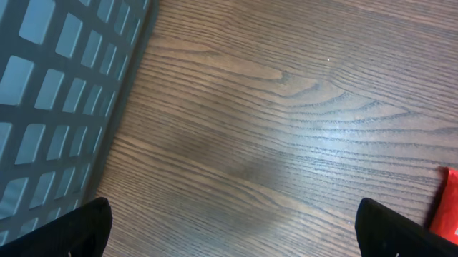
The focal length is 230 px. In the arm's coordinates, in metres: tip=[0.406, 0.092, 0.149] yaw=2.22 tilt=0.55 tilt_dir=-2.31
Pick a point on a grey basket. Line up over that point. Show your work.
Grey basket: at (74, 41)
Going straight down, the gripper lands at: (244, 172)
Gap right in the picture ≈ -0.104 m
Gap up in the picture ≈ 0.093 m
Picture right, in the arm's axes = (cos(yaw), sin(yaw)) = (cos(2.22), sin(2.22)) = (-0.605, 0.797)
Picture up, in the arm's axes = (-sin(yaw), cos(yaw)) = (-0.797, -0.605)
Move = gap right * picture right + gap up * picture up = -0.104 * (-0.605, 0.797) + 0.093 * (-0.797, -0.605) = (-0.011, -0.139) m
Target = tip + move = (0.406, 0.092) + (-0.011, -0.139) = (0.395, -0.047) m
Distance to move = sqrt((-0.011)^2 + (-0.139)^2) = 0.139 m
Already lined up (within 0.02 m)? 0.139 >= 0.02, so no
